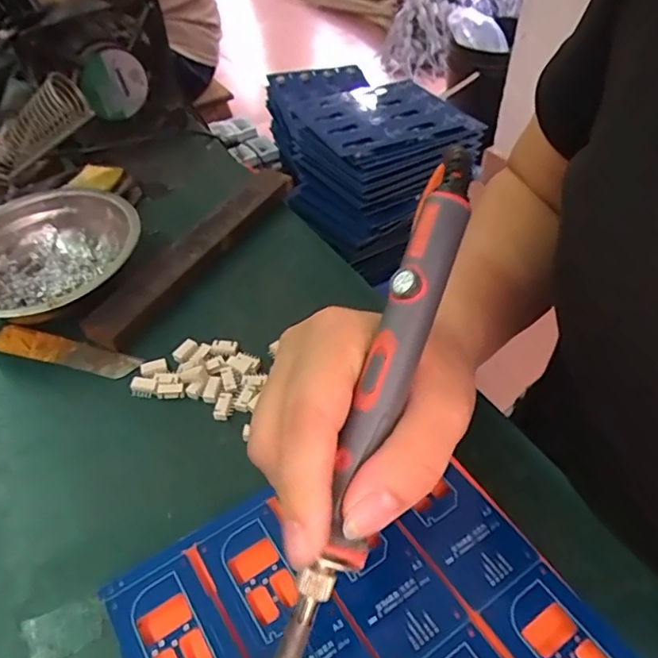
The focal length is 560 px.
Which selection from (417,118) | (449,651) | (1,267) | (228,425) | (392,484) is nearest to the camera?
(392,484)

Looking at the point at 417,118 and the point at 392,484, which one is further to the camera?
the point at 417,118

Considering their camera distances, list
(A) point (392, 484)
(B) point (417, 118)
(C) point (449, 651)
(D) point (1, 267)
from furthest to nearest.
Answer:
(B) point (417, 118)
(D) point (1, 267)
(C) point (449, 651)
(A) point (392, 484)

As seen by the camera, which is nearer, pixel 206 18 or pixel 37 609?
pixel 37 609

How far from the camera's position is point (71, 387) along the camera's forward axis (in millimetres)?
335

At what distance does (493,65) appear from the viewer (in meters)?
1.818

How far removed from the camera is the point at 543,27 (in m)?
1.496

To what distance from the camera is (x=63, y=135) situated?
0.412m

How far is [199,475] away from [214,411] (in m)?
0.038

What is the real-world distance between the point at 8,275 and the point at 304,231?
0.716 feet

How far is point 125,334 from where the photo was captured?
34.8 cm

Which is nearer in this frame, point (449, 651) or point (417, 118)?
point (449, 651)

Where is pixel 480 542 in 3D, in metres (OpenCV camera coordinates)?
(0.065, 0.092, 0.240)

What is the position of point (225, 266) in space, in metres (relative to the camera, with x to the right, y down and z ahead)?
(-0.075, -0.045, 0.400)

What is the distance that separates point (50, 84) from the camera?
0.393 metres

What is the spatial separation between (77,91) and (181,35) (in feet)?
2.801

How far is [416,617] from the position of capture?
220mm

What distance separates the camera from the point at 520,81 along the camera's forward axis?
1.548 metres

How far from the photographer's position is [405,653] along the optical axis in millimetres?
211

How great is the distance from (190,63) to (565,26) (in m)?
0.989

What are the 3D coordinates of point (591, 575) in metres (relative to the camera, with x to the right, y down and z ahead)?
(0.119, 0.111, 0.254)

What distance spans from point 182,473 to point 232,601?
84 millimetres

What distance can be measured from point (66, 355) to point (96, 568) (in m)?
0.144
